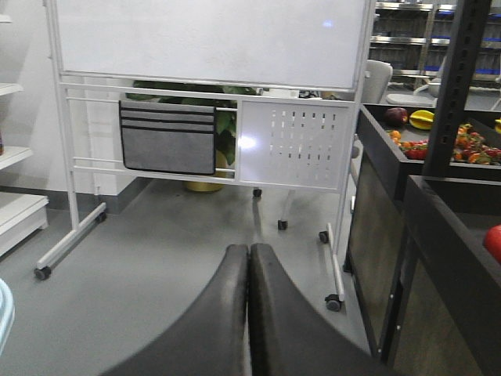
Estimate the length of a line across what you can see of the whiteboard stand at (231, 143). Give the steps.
Actual size ≈ 122.1 cm
Endpoints: (61, 137), (351, 148)
Apparent size = sqrt((351 - 61)^2 + (148 - 137)^2) = 290 px
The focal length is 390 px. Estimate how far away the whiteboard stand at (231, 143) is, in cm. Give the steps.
Distance = focal length * actual size / apparent size = 390 * 122.1 / 290 = 164.2 cm
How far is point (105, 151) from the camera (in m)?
2.070
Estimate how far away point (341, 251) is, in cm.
189.7
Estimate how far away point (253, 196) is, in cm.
252.7
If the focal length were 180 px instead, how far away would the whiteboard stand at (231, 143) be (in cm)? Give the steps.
Distance = focal length * actual size / apparent size = 180 * 122.1 / 290 = 75.8 cm
